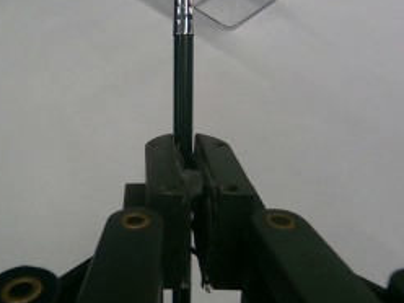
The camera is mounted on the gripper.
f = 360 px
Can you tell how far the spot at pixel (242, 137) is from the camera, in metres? 0.234 m
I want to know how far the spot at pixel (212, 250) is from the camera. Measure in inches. 3.1 in
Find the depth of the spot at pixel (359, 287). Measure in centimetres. 5.8 cm
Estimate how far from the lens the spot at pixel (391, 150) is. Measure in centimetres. 22.9 cm
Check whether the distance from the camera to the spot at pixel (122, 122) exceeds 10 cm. yep
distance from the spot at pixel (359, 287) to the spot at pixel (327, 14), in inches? 11.1 in
